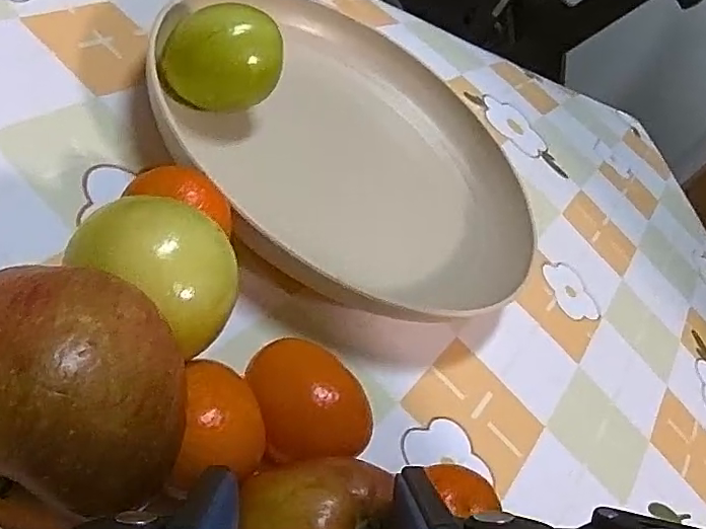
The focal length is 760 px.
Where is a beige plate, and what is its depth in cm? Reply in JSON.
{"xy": [363, 177], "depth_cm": 33.9}
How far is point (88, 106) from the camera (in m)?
0.28
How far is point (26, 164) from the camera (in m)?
0.24
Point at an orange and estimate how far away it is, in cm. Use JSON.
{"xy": [312, 401], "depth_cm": 21.6}
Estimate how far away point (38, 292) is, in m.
0.15
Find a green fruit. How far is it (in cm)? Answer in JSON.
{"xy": [222, 54], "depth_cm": 28.2}
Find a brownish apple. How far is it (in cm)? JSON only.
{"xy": [48, 379], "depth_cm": 14.0}
